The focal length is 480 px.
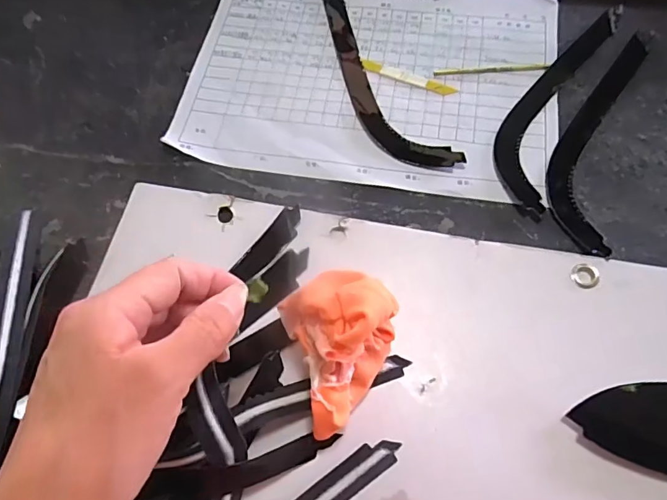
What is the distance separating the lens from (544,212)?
1.060 feet

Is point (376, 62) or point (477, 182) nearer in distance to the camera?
point (477, 182)

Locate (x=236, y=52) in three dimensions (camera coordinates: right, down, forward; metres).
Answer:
(-0.082, -0.166, 0.406)

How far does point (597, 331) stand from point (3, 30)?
0.55 metres

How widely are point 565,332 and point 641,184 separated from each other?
126 millimetres

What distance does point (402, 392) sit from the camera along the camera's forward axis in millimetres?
277

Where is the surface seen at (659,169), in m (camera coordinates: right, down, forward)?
(0.225, -0.055, 0.334)

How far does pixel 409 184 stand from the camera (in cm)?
34.1

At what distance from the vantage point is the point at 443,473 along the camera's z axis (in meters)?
0.26

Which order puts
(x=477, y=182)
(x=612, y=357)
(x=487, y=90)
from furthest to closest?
(x=487, y=90) → (x=477, y=182) → (x=612, y=357)

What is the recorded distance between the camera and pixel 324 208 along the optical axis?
1.102ft

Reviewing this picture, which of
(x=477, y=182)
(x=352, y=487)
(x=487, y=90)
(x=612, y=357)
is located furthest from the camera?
(x=487, y=90)

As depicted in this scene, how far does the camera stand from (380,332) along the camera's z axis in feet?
0.88

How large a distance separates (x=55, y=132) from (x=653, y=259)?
43.9 centimetres

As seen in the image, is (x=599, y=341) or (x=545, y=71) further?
(x=545, y=71)

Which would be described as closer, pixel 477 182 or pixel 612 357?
pixel 612 357

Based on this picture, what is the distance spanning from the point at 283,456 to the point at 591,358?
18.8 cm

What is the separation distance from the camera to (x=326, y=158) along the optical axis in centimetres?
35.4

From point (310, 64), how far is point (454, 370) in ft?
0.88

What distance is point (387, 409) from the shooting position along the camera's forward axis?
0.27 metres

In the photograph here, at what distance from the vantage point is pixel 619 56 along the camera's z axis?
0.38 m

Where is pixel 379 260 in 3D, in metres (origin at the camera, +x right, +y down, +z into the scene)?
(0.030, 0.007, 0.315)

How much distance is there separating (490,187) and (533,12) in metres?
0.18
